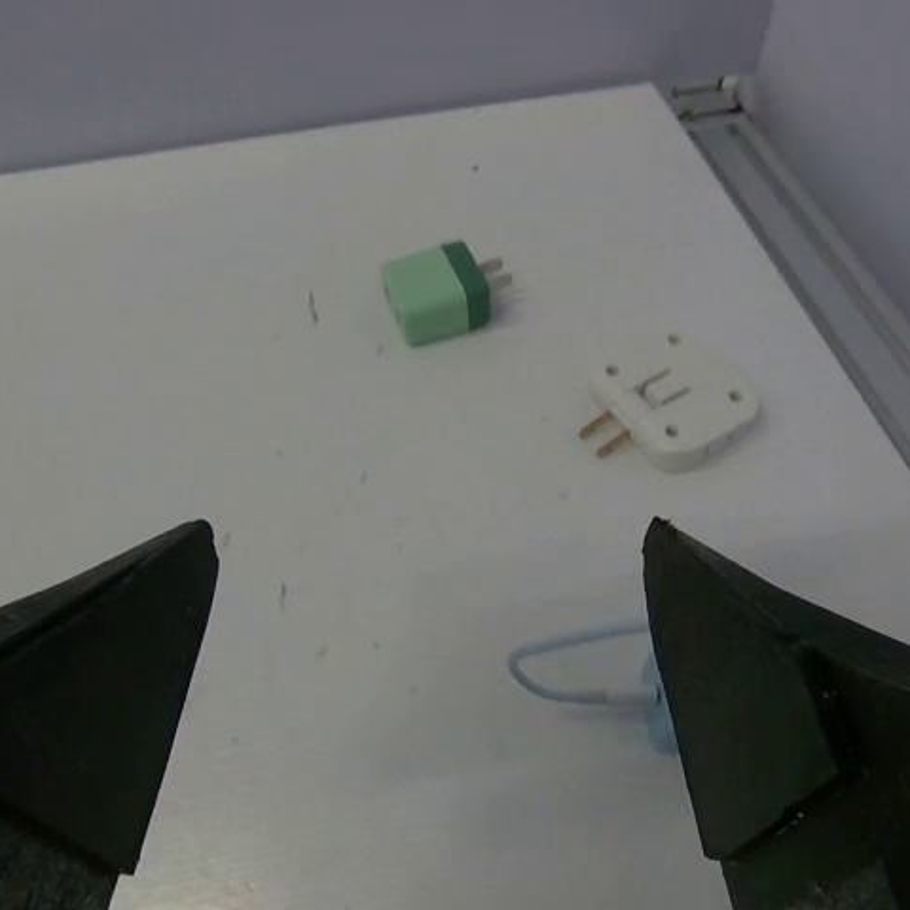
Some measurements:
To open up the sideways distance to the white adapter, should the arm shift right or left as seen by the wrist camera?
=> Left.
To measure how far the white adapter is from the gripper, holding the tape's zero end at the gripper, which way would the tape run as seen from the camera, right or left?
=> Right.
